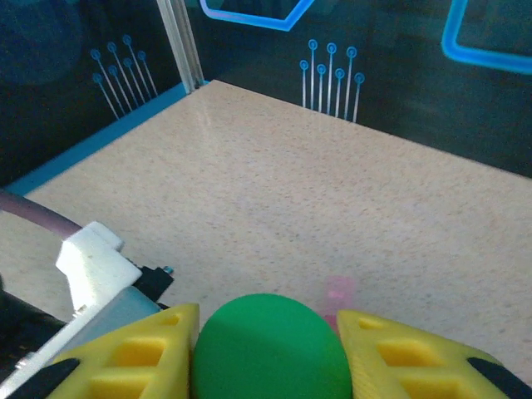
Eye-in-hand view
After mirroring the image top-to-bottom, on which side of the gripper, right or left, would the pink vial at pixel (339, 293) sit?
[a] left
[b] right
Answer: [b]
Would the green cap at pixel (270, 345) take up more of the picture if it were relocated to the pink vial at pixel (339, 293)'s position?
[a] yes
[b] no
Answer: [b]
If a conveyor moved the pink vial at pixel (339, 293) sideways until it reached the gripper, would it carry the pink vial at pixel (339, 293) right or left in the camera image?
[a] right
[b] left
Answer: [b]
